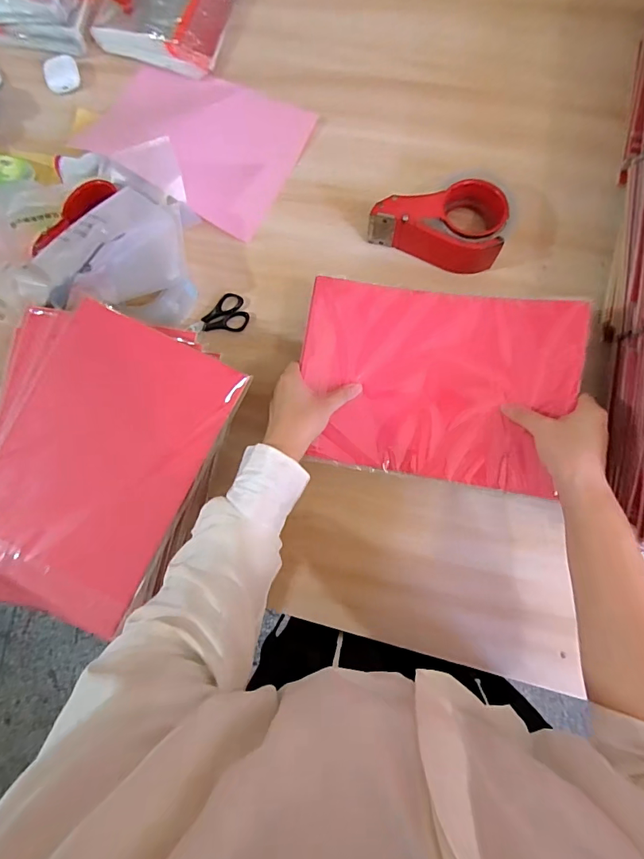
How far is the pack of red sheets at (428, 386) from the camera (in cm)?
47.8
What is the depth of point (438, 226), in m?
0.51
